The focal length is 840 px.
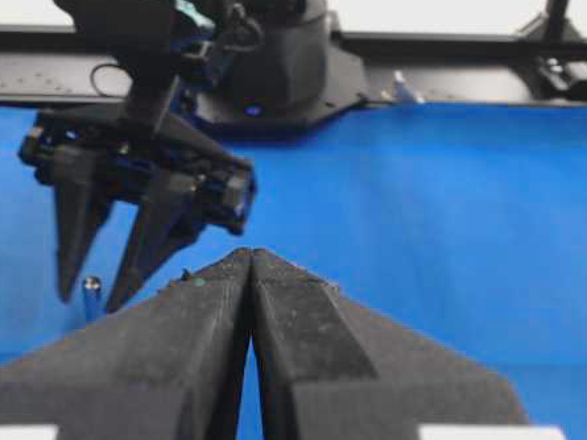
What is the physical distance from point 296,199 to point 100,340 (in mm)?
573

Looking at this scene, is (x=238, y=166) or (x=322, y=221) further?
(x=322, y=221)

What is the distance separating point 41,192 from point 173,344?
0.587 meters

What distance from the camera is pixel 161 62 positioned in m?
0.451

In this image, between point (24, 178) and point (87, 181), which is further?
point (24, 178)

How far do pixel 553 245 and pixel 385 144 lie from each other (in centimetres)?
16.9

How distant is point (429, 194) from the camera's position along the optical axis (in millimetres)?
661

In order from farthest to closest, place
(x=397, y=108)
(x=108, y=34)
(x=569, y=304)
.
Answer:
(x=397, y=108) > (x=569, y=304) > (x=108, y=34)

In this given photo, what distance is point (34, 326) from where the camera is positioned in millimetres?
515

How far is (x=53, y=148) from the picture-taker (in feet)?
1.530

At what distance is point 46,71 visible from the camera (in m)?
0.795

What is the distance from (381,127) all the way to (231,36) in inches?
8.38

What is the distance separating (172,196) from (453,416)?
0.386 metres

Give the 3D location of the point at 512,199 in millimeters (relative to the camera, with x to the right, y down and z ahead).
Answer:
(170, -16, 665)

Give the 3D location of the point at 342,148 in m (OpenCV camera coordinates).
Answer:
(0.041, -0.060, 0.710)

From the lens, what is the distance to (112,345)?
72mm

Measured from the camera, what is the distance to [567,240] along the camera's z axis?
0.626 meters

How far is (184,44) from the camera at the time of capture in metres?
0.446

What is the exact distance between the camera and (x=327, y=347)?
0.075 metres

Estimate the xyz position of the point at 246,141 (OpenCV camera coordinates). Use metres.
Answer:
(-0.040, -0.066, 0.709)

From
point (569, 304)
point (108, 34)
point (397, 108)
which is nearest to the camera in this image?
point (108, 34)

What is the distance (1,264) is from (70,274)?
13.6 centimetres

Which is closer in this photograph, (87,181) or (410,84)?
(87,181)
